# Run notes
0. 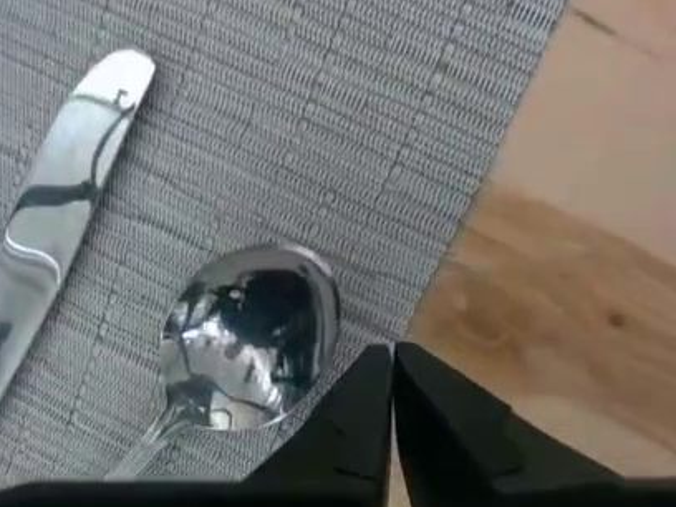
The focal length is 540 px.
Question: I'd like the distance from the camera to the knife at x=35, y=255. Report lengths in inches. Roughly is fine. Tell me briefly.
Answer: The knife at x=35, y=255 sits about 6 in away.

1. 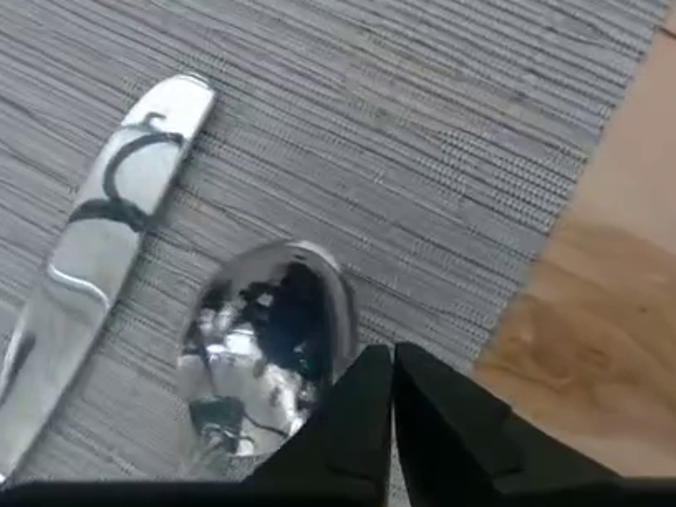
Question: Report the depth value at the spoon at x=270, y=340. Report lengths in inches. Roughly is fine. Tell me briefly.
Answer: Its depth is about 5 in.

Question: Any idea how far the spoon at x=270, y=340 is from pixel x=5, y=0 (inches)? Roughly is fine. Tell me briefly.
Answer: About 4 in apart.

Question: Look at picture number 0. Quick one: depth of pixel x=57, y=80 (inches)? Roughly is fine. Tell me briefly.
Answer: Estimated at 5 in.

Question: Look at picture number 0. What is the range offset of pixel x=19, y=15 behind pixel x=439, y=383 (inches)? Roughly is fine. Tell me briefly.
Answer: Something like 2 in.

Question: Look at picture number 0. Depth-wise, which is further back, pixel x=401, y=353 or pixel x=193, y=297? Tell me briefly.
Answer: Pixel x=193, y=297, I'd say.

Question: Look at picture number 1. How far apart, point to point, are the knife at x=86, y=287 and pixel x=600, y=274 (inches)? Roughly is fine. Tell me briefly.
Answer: My estimate is 5 in.

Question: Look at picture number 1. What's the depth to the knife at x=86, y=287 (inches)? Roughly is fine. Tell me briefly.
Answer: It's roughly 5 in from the lens.

